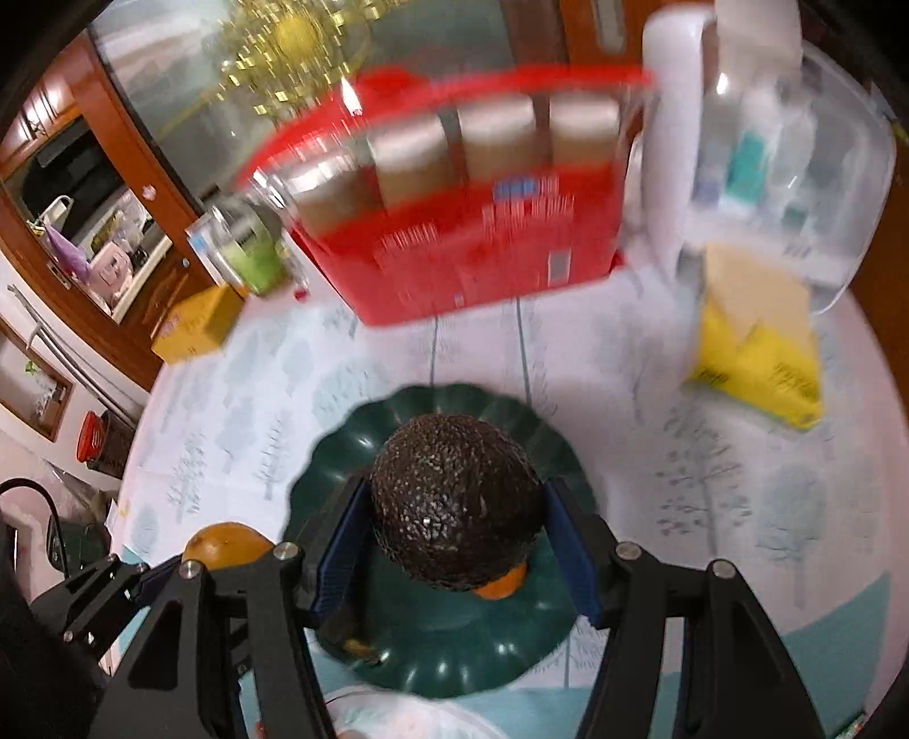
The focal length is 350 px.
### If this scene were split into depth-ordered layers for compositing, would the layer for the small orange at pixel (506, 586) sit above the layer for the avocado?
no

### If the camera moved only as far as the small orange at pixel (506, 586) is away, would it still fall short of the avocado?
no

